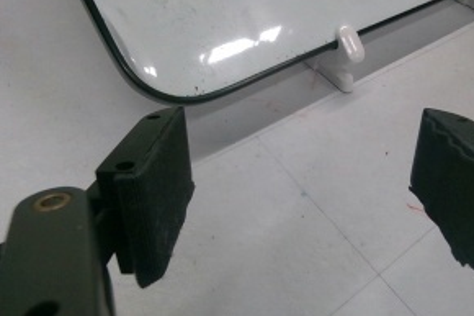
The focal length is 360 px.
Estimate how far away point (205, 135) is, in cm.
19.2
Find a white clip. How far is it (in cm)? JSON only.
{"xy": [332, 63], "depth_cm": 21.4}
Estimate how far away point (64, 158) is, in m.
0.176
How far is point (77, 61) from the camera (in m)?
0.219
